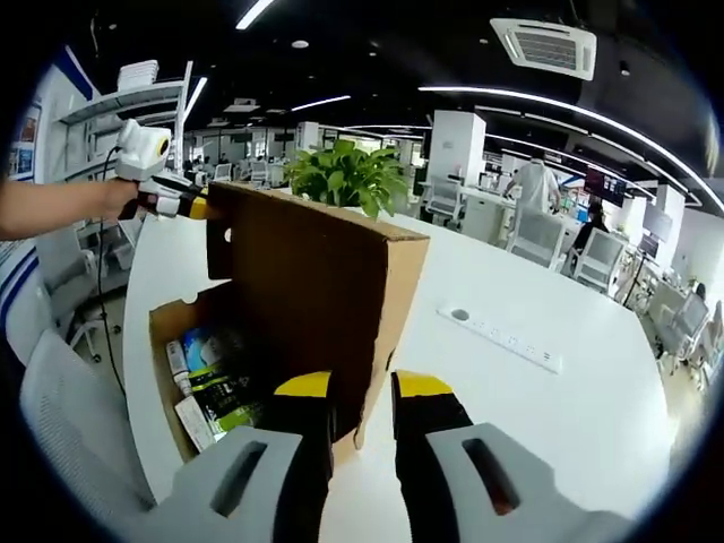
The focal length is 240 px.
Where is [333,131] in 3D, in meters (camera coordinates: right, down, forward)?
(-0.839, -3.792, 5.843)

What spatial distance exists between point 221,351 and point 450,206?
10.586ft

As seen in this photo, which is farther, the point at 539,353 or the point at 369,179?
the point at 369,179

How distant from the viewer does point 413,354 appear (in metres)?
0.362

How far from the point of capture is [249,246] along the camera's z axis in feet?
0.890

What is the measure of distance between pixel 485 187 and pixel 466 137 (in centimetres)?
123.3

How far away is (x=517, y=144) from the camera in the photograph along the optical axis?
4.731 meters

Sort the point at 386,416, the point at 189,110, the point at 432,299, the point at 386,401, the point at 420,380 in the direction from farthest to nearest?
the point at 189,110, the point at 432,299, the point at 386,401, the point at 386,416, the point at 420,380

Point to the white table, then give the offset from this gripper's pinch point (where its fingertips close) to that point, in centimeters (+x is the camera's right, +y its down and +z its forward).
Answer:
(533, 407), offset (24.8, 15.8, 12.0)

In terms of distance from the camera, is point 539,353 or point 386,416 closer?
point 386,416

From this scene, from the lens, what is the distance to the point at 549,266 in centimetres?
148.1

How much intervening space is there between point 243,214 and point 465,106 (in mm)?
5817

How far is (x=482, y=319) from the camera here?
0.452 m

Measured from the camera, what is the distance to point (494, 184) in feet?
15.616

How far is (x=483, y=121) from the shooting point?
4474mm

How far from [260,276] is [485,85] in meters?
4.373

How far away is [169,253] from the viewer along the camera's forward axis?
0.599 metres

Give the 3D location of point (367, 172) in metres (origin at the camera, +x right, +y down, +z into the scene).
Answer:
(0.011, -0.278, 0.655)
